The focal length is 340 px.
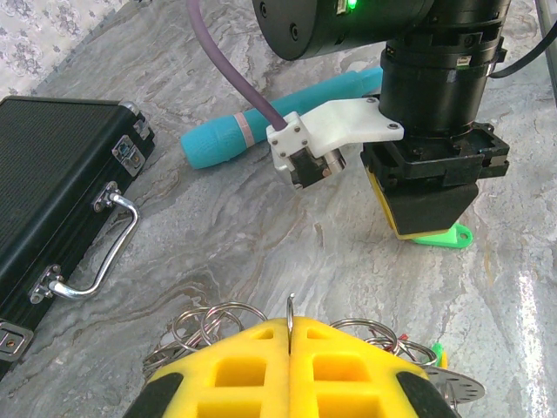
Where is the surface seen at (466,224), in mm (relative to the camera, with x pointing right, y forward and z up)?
(150, 277, -12)

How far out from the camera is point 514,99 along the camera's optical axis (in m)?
0.340

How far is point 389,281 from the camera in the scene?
0.864 feet

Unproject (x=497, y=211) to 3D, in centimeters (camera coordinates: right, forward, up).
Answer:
(17.6, 27.7, -0.1)

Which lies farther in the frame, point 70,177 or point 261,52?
point 261,52

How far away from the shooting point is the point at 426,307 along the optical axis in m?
0.247

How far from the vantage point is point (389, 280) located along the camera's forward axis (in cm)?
26.4

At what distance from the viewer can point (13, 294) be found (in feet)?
0.894

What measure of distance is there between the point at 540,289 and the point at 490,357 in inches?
2.48

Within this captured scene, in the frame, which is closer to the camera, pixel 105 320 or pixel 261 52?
pixel 105 320

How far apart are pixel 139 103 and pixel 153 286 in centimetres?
28.7

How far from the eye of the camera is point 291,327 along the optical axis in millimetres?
83

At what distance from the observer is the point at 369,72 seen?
367 mm

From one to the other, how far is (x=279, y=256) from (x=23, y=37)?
1.905ft

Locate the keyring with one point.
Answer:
(212,320)

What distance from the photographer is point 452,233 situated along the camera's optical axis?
10.15 inches

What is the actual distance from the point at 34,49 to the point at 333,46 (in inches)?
25.17
